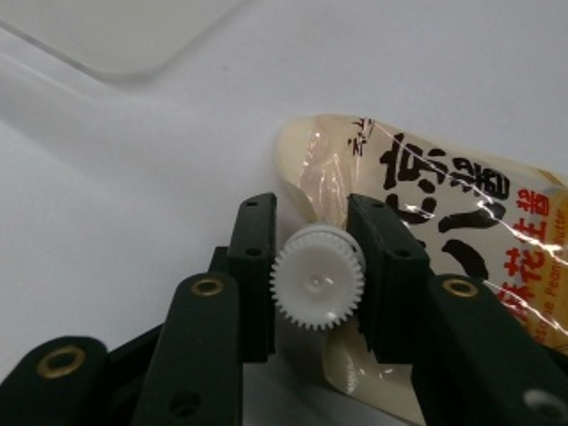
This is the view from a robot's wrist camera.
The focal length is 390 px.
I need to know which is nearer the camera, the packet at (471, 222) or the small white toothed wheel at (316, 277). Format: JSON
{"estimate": "small white toothed wheel"}
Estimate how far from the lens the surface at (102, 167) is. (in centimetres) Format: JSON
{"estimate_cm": 12.3}
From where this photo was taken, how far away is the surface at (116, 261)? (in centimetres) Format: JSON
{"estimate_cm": 10.8}
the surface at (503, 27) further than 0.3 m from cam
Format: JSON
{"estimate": false}
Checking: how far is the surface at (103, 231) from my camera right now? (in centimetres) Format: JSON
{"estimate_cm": 11.2}
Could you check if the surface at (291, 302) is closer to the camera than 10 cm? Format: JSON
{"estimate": true}
